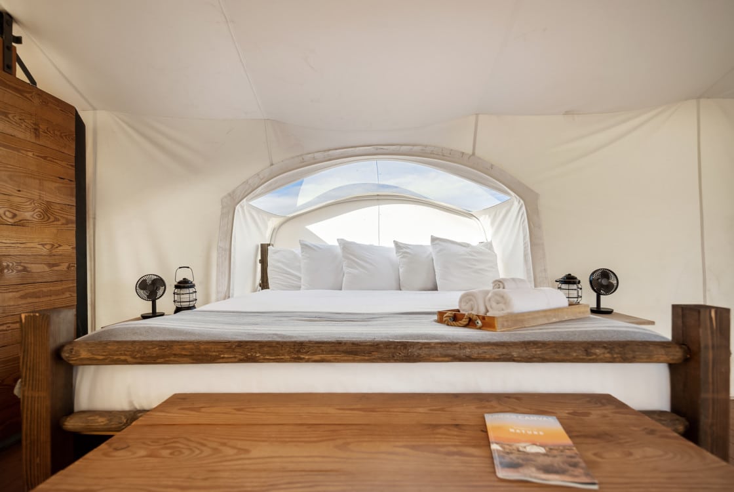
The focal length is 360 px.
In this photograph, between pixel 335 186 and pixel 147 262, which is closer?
pixel 147 262

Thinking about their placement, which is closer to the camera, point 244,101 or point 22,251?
point 22,251

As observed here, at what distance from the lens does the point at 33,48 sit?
2.13 metres

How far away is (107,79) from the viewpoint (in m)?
2.31

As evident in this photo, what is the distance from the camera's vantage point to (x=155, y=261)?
2639 mm

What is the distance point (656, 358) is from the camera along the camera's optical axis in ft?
3.68

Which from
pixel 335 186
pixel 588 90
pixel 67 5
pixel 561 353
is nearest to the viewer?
pixel 561 353

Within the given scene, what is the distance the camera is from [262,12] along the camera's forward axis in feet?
6.22

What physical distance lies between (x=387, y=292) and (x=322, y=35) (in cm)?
168

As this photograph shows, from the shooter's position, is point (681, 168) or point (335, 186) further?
point (335, 186)

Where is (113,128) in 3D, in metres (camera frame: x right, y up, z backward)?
(-1.83, 0.85, -2.61)

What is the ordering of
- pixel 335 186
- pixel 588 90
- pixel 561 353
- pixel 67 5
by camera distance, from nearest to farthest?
1. pixel 561 353
2. pixel 67 5
3. pixel 588 90
4. pixel 335 186

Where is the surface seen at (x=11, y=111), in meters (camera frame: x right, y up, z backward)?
(-1.86, 0.70, -1.88)

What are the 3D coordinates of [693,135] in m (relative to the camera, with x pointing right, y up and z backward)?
(2.24, 0.76, -2.48)

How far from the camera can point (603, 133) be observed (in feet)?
8.50

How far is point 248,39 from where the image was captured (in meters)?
2.04

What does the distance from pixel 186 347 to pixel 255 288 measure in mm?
2135

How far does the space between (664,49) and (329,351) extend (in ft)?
8.30

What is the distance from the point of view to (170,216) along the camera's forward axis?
267cm

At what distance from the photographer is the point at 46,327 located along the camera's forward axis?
1.12m

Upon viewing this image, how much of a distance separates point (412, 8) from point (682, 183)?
218 centimetres

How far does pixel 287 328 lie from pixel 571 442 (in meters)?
0.91

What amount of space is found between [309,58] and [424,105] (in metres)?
0.85
